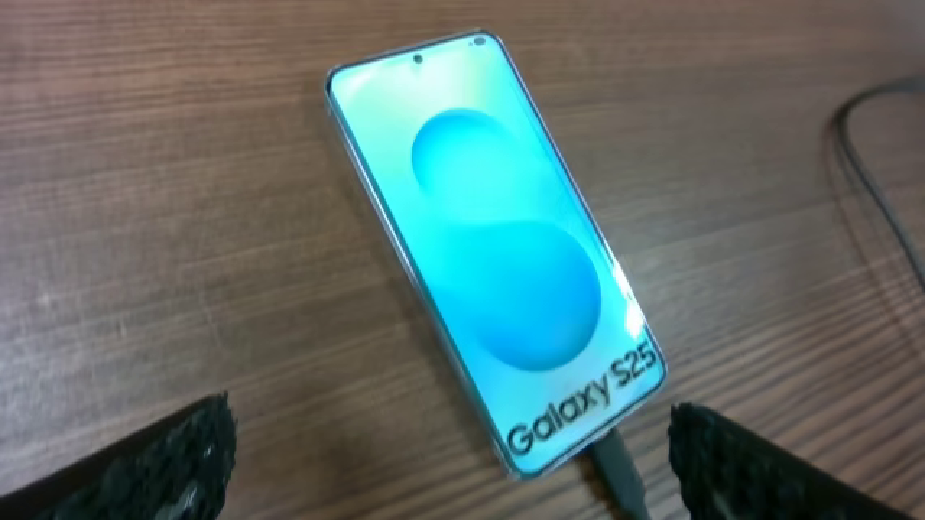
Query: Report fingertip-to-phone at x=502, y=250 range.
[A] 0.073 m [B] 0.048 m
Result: A
